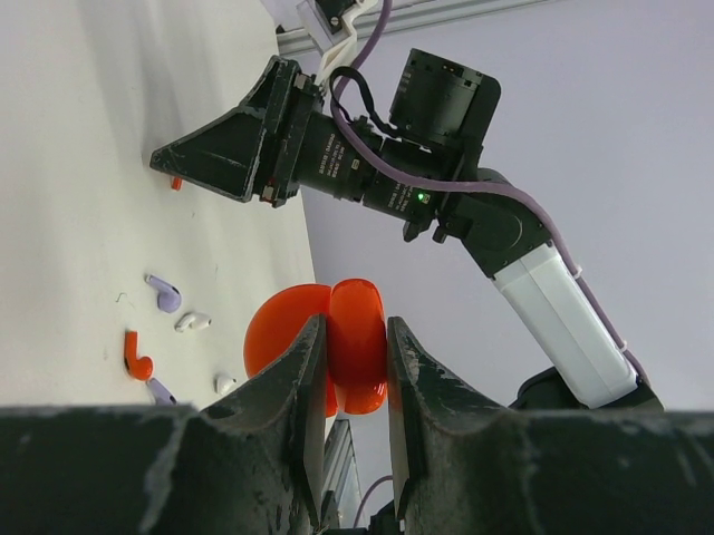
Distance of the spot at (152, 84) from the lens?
The depth is 34.0 cm.
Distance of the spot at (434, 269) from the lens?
The depth is 81.5 cm.
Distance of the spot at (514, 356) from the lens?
The depth is 81.3 cm.
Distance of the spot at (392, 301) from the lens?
The depth is 83.2 cm.
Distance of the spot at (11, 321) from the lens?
The depth is 19.9 cm.
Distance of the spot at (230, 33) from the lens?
The depth is 52.6 cm.
